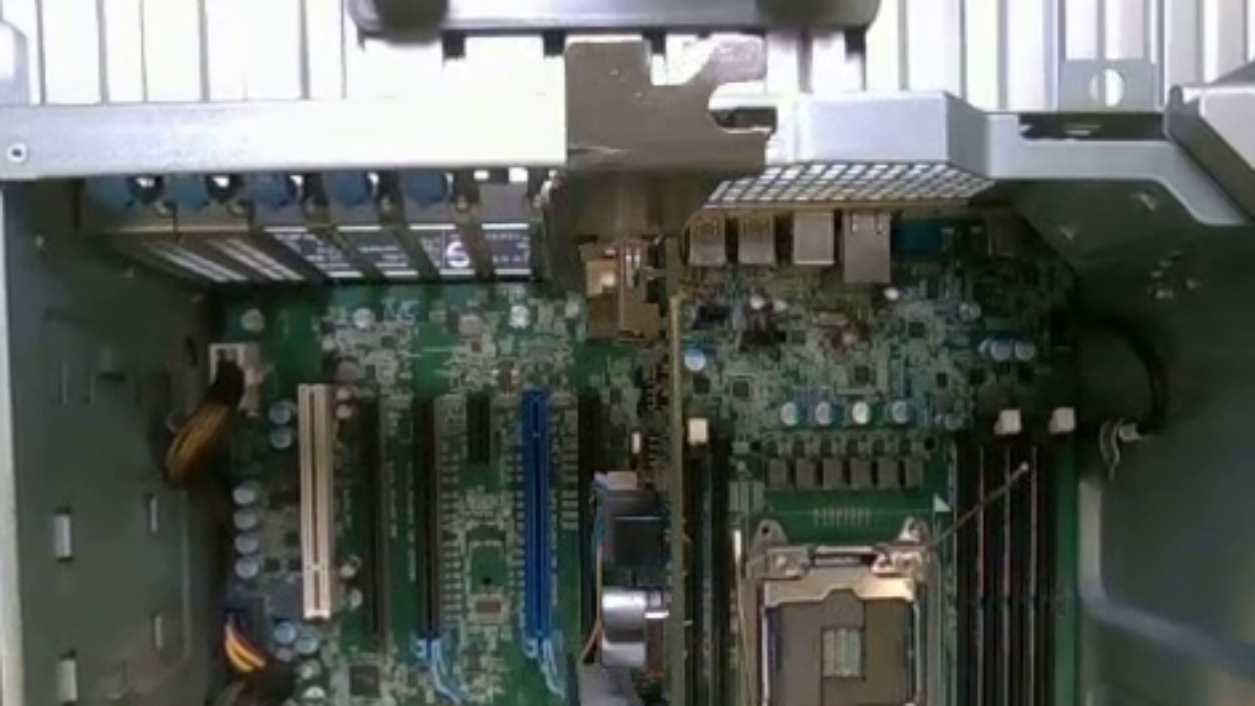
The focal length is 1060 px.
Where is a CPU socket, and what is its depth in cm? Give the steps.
Location: (840, 630)
Edge pixels: (744, 651), (936, 651)
Span in the image = 936 - 744 = 192 px
True span ~ 7.4 cm
Distance = focal length * true span / span in the image = 1060 * 7.4 / 192 = 40.9 cm
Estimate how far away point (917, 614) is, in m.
0.40
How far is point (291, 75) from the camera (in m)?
0.41
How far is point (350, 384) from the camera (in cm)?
39.4
